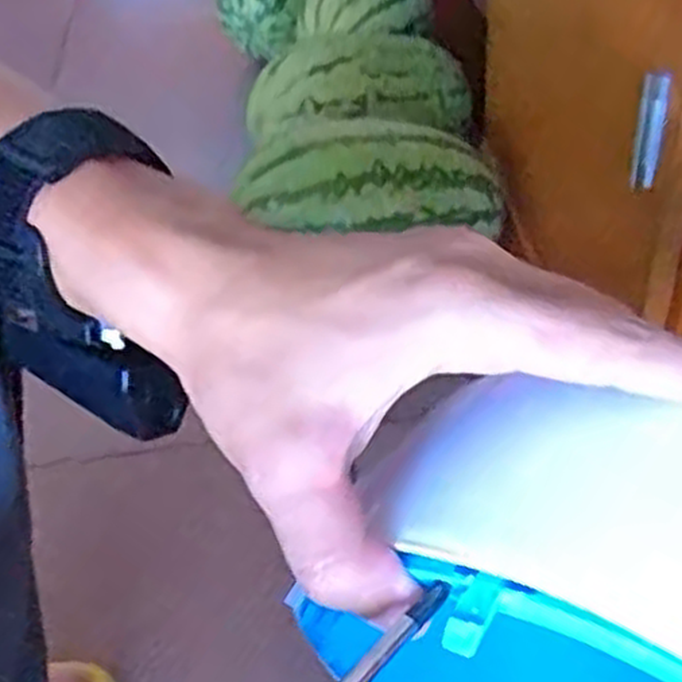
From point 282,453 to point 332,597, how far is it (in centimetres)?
3.9

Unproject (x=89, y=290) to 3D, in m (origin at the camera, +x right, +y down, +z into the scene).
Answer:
(-0.072, -0.013, 0.277)

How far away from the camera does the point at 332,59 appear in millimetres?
1190

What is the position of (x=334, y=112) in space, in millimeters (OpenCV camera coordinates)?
(0, -271, 1133)

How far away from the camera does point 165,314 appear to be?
0.857 ft

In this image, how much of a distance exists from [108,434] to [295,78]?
0.555m

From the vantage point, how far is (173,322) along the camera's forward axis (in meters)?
0.260

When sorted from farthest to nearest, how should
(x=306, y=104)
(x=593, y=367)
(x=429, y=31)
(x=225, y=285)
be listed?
(x=429, y=31), (x=306, y=104), (x=225, y=285), (x=593, y=367)

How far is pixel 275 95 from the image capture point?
118.6 centimetres

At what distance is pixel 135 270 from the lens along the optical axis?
266 millimetres

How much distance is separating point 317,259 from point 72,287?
0.080 m

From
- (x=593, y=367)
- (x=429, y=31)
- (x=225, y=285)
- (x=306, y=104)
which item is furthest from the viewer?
(x=429, y=31)

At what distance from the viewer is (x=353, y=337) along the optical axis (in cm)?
23.7

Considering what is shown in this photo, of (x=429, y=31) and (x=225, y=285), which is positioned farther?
(x=429, y=31)

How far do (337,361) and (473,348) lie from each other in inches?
1.43

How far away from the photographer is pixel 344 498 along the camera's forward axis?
22.1 cm

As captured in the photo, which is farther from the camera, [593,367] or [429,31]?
[429,31]

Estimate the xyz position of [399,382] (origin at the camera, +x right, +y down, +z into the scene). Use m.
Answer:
(0.016, 0.011, 0.231)

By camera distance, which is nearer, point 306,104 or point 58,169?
point 58,169

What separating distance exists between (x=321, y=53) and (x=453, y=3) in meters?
0.387

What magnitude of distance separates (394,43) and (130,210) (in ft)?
3.350

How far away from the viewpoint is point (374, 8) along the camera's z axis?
1363mm

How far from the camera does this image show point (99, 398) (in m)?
0.330
